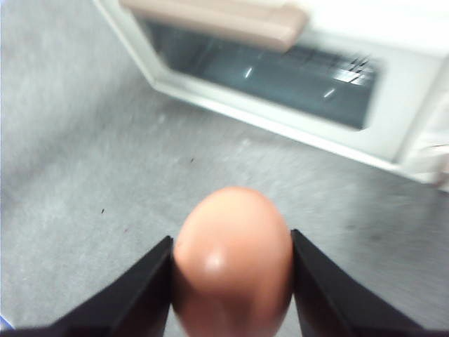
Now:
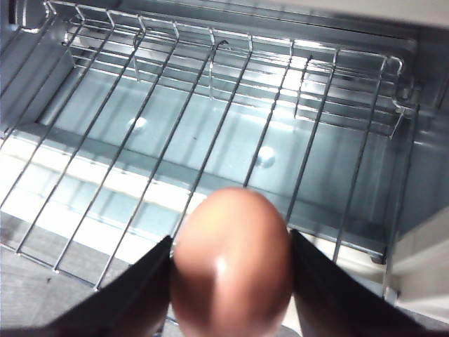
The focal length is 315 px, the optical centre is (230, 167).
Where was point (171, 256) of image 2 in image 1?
on the gripper
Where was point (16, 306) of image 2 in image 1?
[174, 171]
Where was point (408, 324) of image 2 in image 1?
on the gripper
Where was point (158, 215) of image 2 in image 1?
[261, 125]
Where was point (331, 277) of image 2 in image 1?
on the gripper
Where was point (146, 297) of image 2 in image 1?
on the gripper
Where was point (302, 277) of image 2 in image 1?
on the gripper
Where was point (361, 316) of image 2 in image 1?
on the gripper
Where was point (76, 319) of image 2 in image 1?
on the gripper
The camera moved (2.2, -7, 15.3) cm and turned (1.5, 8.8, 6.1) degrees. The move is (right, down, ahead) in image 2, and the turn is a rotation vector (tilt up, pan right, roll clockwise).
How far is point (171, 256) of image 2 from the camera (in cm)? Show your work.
In image 1: it moves with the camera, so can't triangulate
Depth by eye ~ 10.8 cm
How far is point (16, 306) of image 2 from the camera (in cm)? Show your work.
In image 1: (174, 171)
Lens distortion: small
Corrected for the turn = (174, 171) rotated by (-1.5, -8.8, -6.1) degrees = (124, 188)
Disparity in y = 188 - 306 = -118 px
Pixels from centre = 188 - 167 = 21 px
Depth = (focal length * move down - pixels from centre * move ahead) / disparity = (315 * (-7) - 21 * 15.3) / (-118) = (-2205 - 321.3) / (-118) = -2526.3 / (-118) = 21.4 cm
